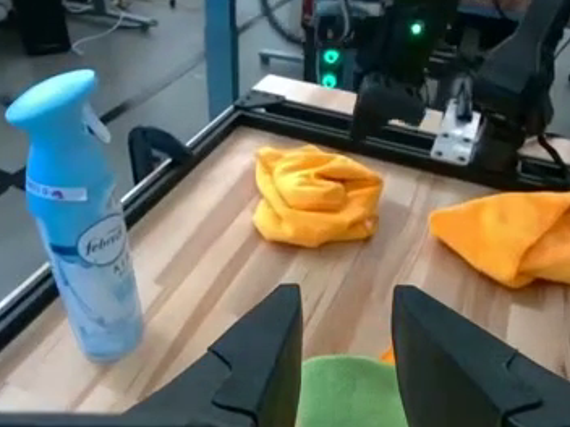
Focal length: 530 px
Report x, y, z in mm for the white-and-blue bottle, relative to the camera, with axes x forward, y right, z down.
(346, -154, -12)
